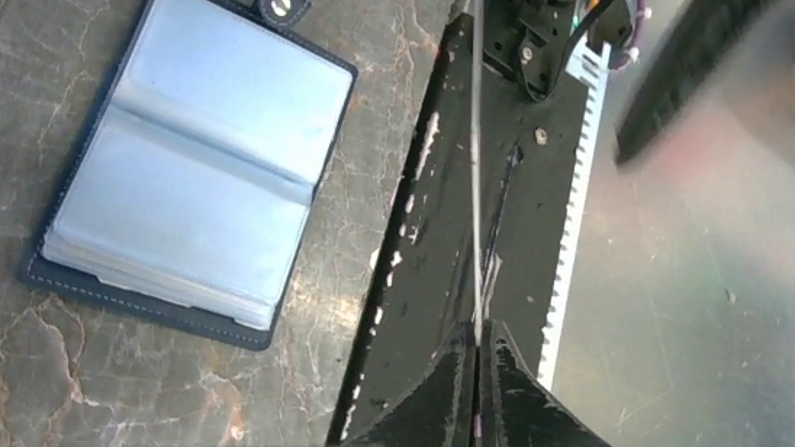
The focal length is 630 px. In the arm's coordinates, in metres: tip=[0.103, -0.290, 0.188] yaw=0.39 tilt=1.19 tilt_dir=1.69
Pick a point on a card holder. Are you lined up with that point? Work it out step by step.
Card holder: at (183, 198)
Spot straight below the gripper: (266, 363)
Gap right in the image ≈ -0.045 m
Gap up in the image ≈ 0.068 m
Image right, in the arm's axes = (cos(yaw), sin(yaw)) = (cos(0.39), sin(0.39)) = (0.925, 0.380)
Image up, in the arm's axes = (-sin(yaw), cos(yaw)) = (-0.380, 0.925)
Move = gap right × image right + gap up × image up = -0.045 × (0.925, 0.380) + 0.068 × (-0.380, 0.925) = (-0.067, 0.046) m
Target = tip + move = (0.103, -0.290) + (-0.067, 0.046) = (0.036, -0.244) m
Distance to move = √((-0.067)² + 0.046²) = 0.081 m
Lined up (within 0.02 m)? 0.081 ≥ 0.02, so no
